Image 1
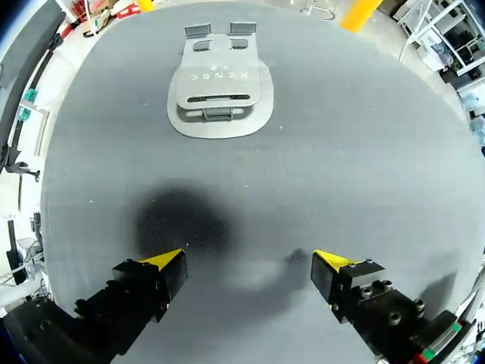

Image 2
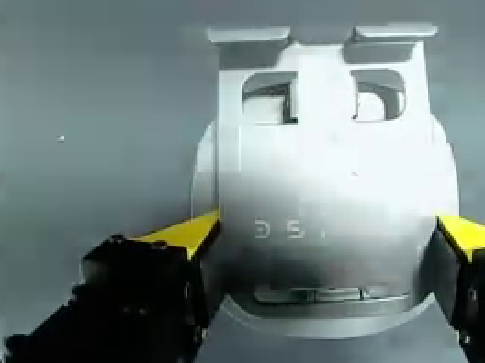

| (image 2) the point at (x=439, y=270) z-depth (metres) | 0.089 |
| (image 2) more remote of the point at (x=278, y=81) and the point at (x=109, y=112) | point at (x=109, y=112) |
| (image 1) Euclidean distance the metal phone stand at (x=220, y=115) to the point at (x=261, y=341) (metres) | 0.190 |
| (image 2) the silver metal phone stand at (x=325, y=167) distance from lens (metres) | 0.092 |
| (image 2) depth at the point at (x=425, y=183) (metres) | 0.090 |
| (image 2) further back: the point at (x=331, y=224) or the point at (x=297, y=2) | point at (x=297, y=2) |
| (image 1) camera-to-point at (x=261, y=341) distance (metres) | 0.117 |
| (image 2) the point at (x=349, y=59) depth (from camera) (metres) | 0.090 |
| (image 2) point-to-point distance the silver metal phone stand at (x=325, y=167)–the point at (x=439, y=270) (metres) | 0.040 |
